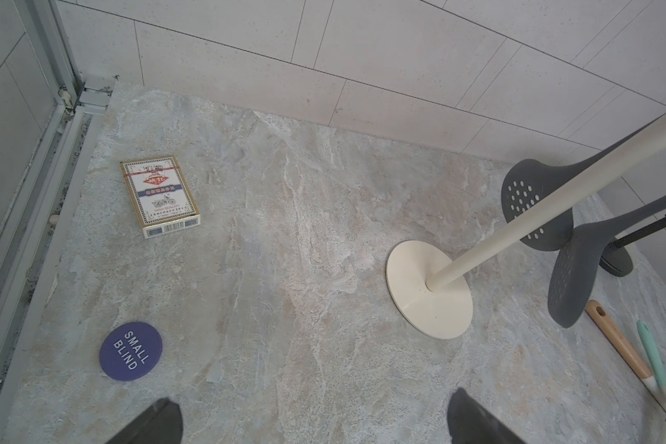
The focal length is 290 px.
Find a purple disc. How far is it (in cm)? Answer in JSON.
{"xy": [133, 344], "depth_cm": 25.4}
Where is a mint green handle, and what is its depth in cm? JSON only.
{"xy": [646, 335], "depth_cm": 47.3}
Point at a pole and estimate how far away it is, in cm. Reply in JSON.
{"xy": [580, 189], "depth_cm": 23.3}
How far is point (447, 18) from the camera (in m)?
0.43
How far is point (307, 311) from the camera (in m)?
0.33
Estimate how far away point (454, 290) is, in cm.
40.9
